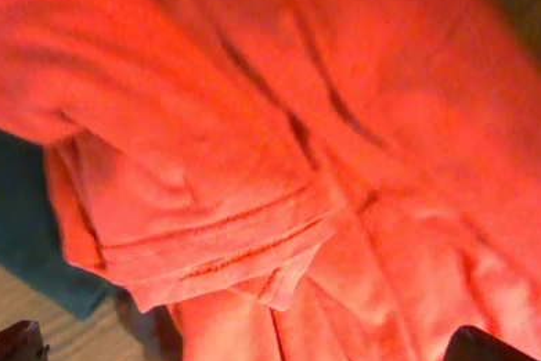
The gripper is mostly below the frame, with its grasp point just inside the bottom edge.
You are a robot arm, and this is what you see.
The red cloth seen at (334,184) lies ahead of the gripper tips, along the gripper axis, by 12.0 cm.
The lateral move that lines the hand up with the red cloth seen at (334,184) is 4.1 cm right.
